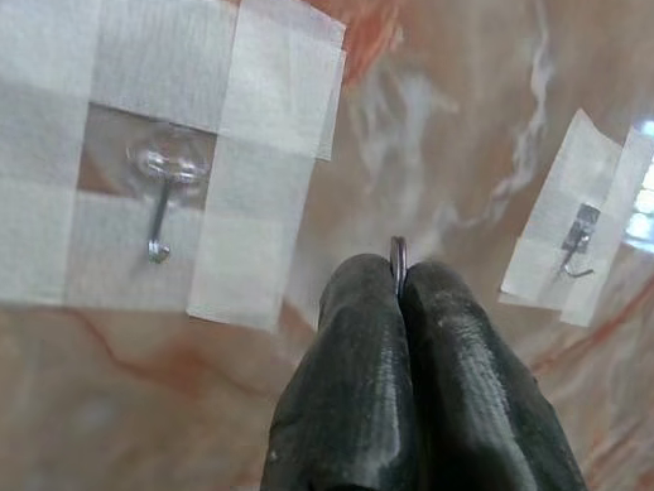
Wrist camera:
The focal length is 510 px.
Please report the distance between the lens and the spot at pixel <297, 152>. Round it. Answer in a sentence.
Relative to the camera, the spot at pixel <297, 152> sits at a depth of 16 cm.

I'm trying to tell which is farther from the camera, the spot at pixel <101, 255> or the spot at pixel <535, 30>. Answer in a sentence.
Of the spot at pixel <101, 255> and the spot at pixel <535, 30>, the camera is farther from the spot at pixel <535, 30>.

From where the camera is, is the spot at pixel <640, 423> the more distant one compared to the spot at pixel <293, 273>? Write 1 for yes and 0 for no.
1

